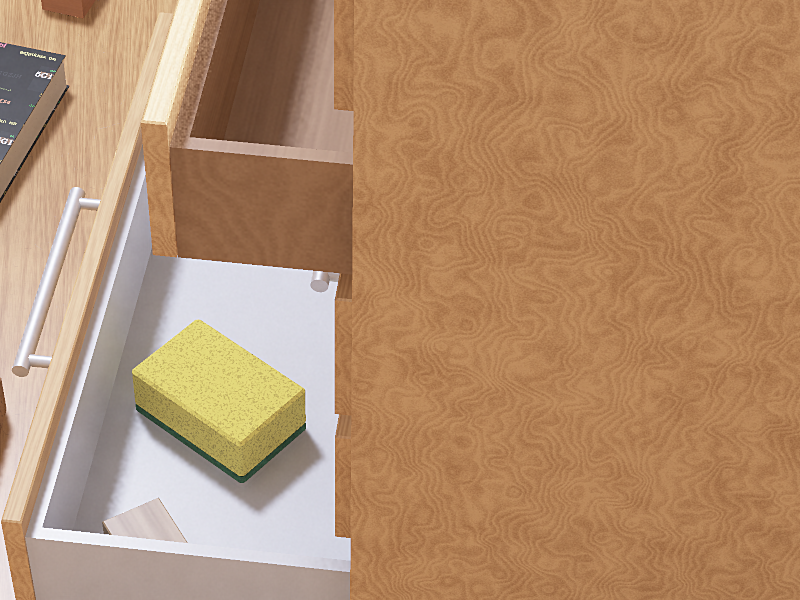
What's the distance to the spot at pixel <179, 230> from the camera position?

1.02 m

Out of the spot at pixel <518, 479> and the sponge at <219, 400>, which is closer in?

the spot at pixel <518, 479>

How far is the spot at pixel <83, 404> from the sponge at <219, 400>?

0.09 m

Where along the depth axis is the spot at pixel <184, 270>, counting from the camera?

1.46 m

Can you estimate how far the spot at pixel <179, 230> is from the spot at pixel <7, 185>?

0.56 m

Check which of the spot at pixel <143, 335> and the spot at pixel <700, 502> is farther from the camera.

the spot at pixel <143, 335>

